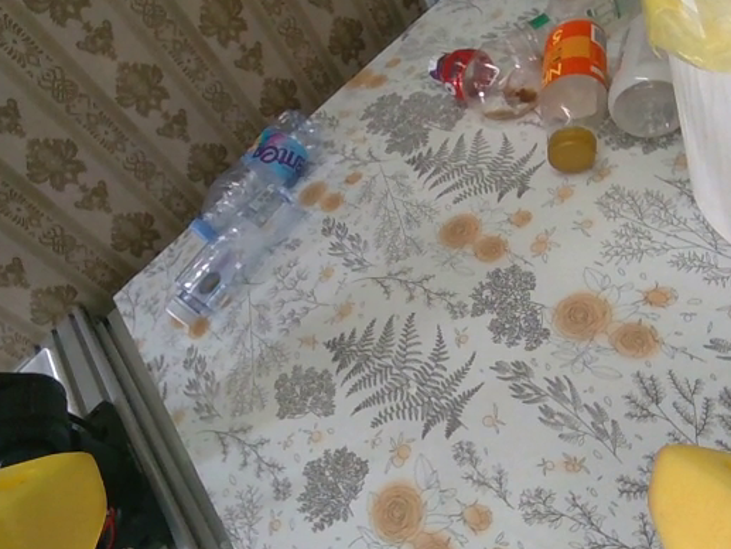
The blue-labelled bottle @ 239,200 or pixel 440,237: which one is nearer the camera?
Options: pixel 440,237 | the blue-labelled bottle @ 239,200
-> pixel 440,237
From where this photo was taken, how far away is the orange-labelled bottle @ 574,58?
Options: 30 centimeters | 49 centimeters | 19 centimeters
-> 49 centimeters
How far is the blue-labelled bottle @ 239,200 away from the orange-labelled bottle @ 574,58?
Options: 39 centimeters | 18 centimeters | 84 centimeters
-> 39 centimeters
